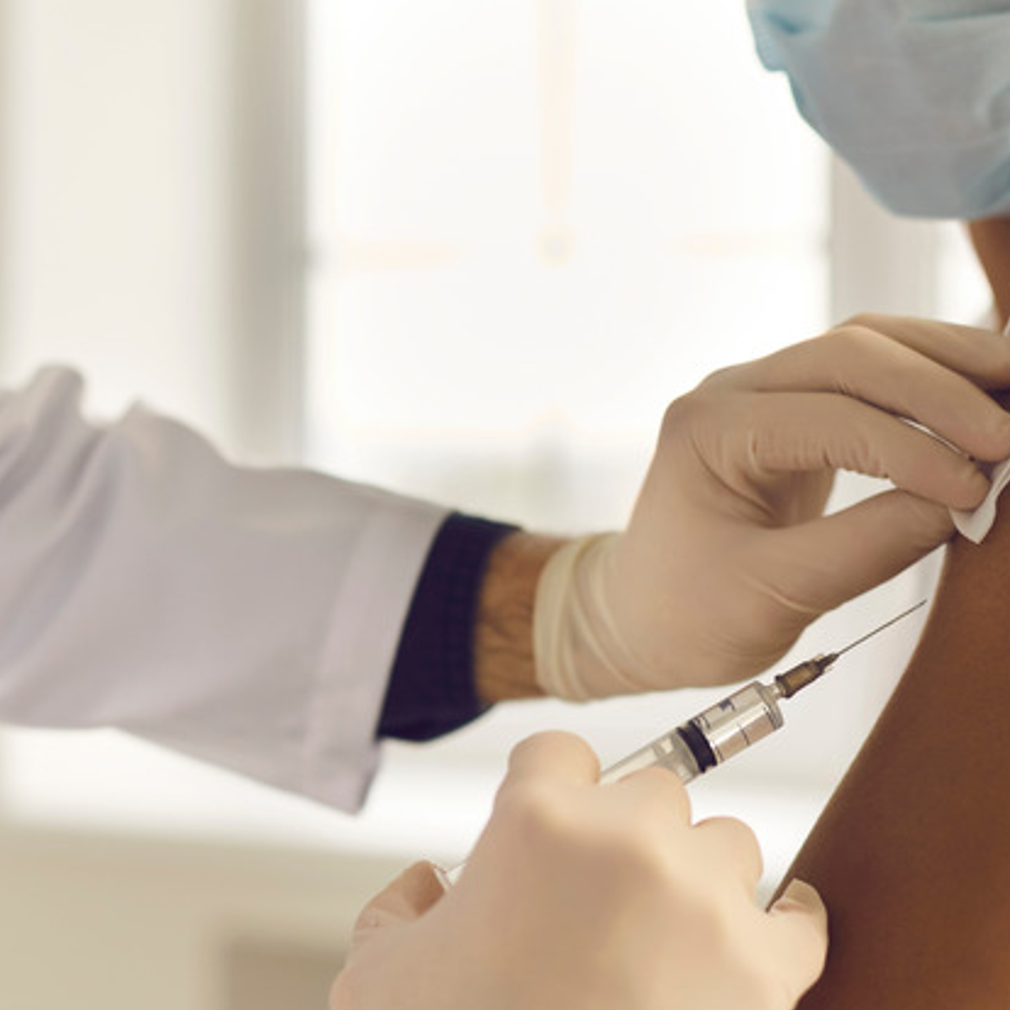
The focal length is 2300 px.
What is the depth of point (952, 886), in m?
0.486
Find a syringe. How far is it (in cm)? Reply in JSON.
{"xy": [723, 728], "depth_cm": 53.5}
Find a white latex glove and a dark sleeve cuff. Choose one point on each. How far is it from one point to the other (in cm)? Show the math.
White latex glove: at (772, 501), depth: about 63.6 cm
Dark sleeve cuff: at (440, 635), depth: about 72.9 cm
Difference in the image plane: about 10.5 cm
Depth difference = 72.9 - 63.6 = 9.3 cm
Total distance = sqrt(difference in the image plane^2 + depth difference^2) = sqrt(10.5^2 + 9.3^2) = 14.0 cm
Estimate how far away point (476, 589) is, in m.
0.736
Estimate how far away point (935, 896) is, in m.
0.487
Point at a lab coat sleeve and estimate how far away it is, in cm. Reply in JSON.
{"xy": [54, 557], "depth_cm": 76.9}
